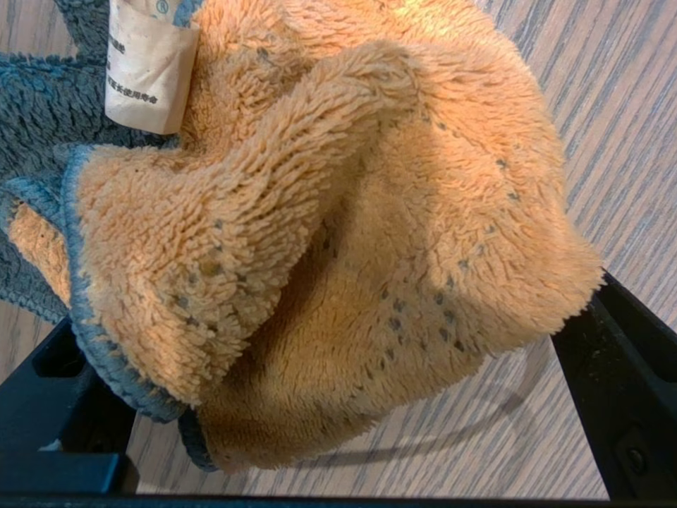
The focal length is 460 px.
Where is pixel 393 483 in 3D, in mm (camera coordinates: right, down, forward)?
(19, 80, 157)

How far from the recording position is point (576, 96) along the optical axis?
0.119 m

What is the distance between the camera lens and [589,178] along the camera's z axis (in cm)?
12.7

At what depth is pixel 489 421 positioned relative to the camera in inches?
5.98

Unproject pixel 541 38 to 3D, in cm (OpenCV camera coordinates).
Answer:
(5.0, -5.3, 11.4)

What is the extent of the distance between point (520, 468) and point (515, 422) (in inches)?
0.84

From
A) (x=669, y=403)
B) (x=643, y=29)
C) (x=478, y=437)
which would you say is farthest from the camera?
(x=478, y=437)

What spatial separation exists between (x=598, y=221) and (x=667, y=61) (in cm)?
4.3

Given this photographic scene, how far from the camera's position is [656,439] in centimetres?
7.3

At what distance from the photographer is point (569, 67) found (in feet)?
0.383

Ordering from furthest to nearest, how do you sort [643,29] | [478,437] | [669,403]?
[478,437], [643,29], [669,403]

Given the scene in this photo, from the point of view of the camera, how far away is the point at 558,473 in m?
0.164

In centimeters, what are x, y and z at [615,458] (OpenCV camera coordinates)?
(5.0, 3.7, 8.3)

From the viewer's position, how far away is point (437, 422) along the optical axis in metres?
0.149

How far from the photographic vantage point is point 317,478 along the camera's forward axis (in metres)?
0.152

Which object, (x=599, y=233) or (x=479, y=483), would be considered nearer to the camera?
(x=599, y=233)

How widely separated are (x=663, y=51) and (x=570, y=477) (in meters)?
0.140

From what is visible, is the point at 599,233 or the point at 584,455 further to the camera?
the point at 584,455

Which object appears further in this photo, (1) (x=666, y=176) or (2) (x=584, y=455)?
(2) (x=584, y=455)

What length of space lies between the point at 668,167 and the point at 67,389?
154 millimetres

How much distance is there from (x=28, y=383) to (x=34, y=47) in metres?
0.080

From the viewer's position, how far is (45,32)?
0.100m
